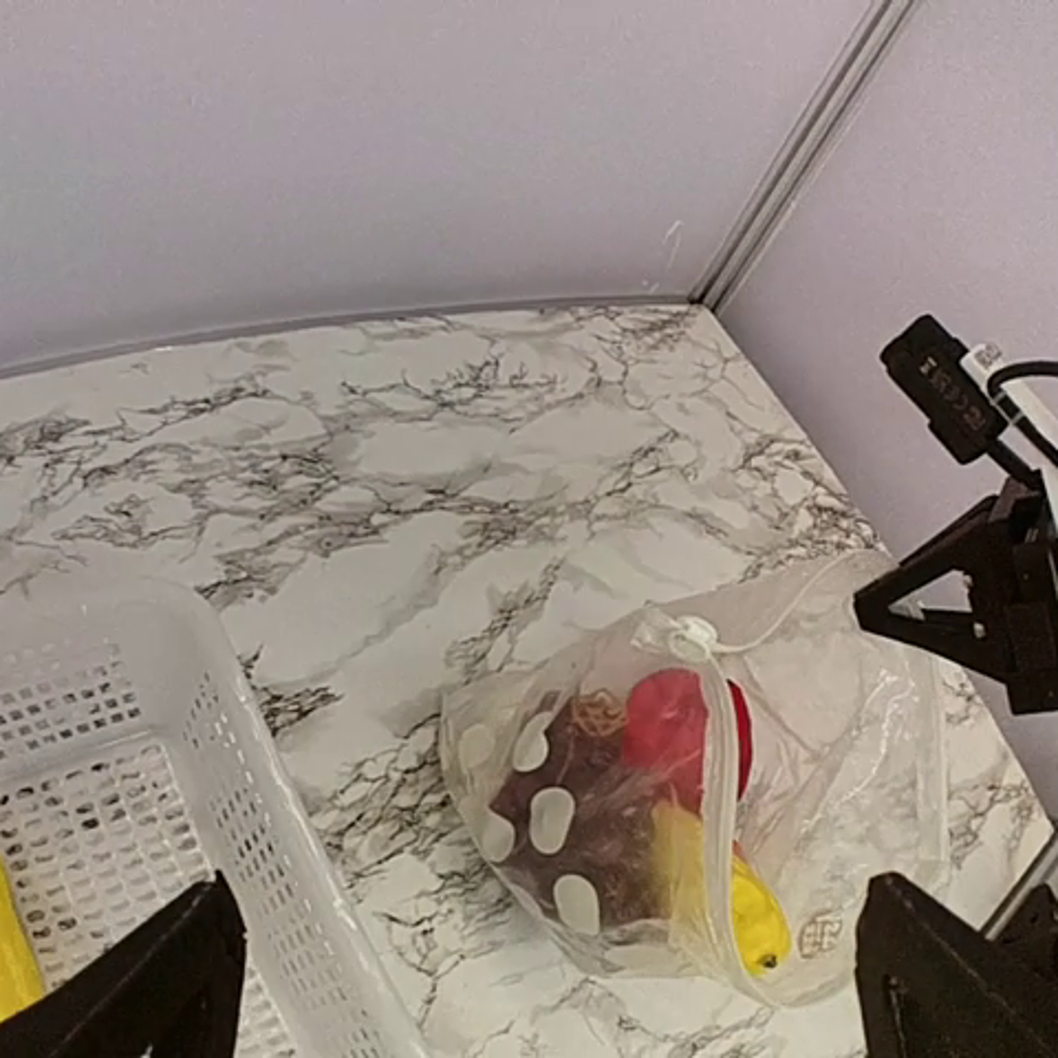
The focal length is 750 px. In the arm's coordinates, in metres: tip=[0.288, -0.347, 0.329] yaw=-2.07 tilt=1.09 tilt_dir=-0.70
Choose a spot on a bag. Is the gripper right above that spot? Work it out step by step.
Bag: at (691, 792)
Where the gripper would land: (356, 976)
Error right in the image ≈ 0.100 m
Error up in the image ≈ 0.064 m
Image right, in the arm's axes = (cos(yaw), sin(yaw)) = (cos(-2.07), sin(-2.07)) = (-0.479, -0.878)
Image up, in the arm's axes = (-sin(yaw), cos(yaw)) = (0.878, -0.479)
Move = error right * image right + error up * image up = 0.100 * (-0.479, -0.878) + 0.064 * (0.878, -0.479) = (0.008, -0.118) m
New position = tip + move = (0.288, -0.347) + (0.008, -0.118) = (0.296, -0.465) m
Distance to move = sqrt(0.008^2 + (-0.118)^2) = 0.118 m
Lined up (within 0.02 m)? 0.118 >= 0.02, so no
